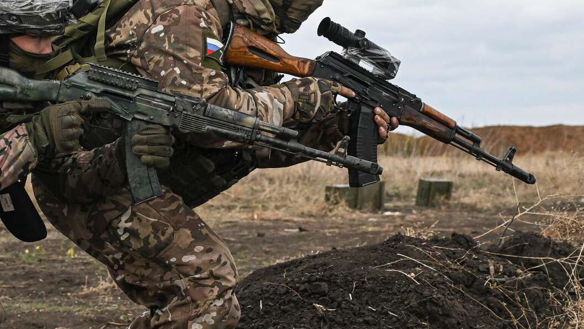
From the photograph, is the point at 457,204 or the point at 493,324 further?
the point at 457,204

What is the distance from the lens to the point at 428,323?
17.3ft

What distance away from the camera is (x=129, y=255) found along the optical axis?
4219 mm

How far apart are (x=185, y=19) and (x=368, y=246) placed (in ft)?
7.67

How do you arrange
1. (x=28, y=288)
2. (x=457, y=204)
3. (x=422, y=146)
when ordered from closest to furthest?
1. (x=28, y=288)
2. (x=457, y=204)
3. (x=422, y=146)

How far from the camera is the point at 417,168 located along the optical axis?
17119 millimetres

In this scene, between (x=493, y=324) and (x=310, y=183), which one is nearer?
(x=493, y=324)

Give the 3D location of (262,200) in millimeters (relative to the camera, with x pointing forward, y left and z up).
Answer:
(13456, 391, -472)

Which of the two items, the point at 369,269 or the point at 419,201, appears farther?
the point at 419,201

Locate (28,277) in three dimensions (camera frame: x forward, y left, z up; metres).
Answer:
(9.07, 2.37, -1.02)

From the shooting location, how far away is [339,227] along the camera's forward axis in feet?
37.7

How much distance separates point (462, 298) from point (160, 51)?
2.31m

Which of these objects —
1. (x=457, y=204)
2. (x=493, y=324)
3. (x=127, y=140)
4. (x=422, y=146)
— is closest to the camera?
(x=127, y=140)

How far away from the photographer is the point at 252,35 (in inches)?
184

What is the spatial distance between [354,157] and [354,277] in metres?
1.07

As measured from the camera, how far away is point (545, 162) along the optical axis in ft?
57.8

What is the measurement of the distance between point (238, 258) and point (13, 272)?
82.4 inches

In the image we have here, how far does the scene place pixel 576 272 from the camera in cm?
586

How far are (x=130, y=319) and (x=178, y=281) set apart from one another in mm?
3174

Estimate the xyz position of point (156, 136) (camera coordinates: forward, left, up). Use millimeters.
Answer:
(3968, 535, 112)

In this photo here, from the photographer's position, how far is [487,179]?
52.0 feet

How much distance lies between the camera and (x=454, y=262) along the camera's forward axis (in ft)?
18.9

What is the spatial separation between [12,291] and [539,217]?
6.27m
